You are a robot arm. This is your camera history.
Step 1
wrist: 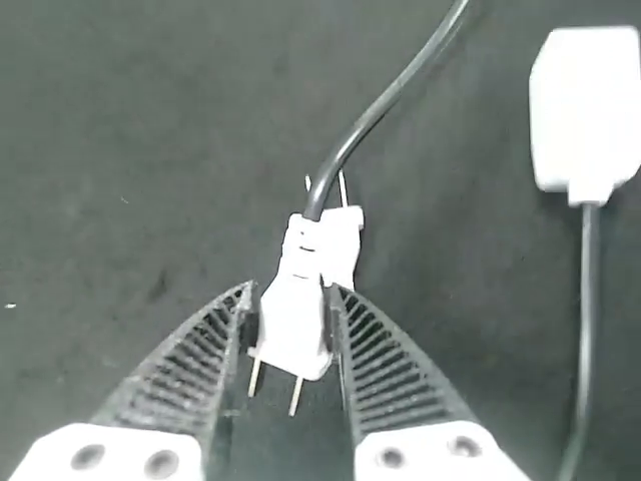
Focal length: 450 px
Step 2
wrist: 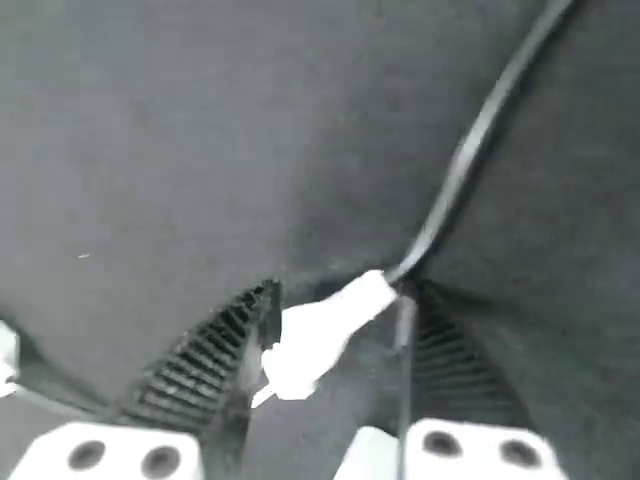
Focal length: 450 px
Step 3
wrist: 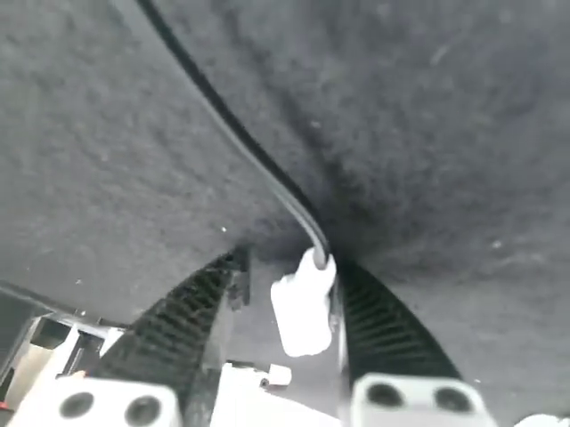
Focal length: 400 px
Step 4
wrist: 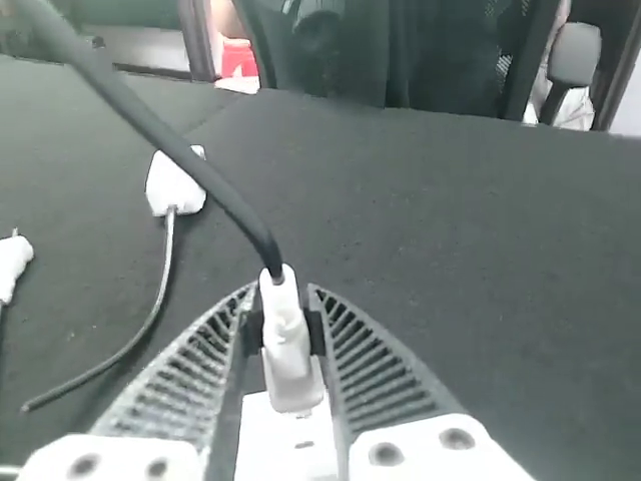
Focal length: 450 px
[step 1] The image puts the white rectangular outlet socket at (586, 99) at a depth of 154 millimetres.
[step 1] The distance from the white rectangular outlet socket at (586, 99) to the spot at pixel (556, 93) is 10 millimetres.
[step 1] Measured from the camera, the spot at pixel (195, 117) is 198 millimetres away.
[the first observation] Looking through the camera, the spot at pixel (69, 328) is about 184 millimetres away.
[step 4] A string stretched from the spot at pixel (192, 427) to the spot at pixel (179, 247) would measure 166 millimetres.
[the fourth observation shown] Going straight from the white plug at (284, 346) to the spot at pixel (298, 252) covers 117 millimetres.
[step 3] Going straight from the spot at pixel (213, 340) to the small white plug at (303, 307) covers 30 millimetres.
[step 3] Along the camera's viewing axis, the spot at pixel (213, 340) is 98 millimetres out.
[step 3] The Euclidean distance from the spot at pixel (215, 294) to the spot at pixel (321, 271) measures 29 millimetres.
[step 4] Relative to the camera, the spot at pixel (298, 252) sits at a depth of 231 millimetres.
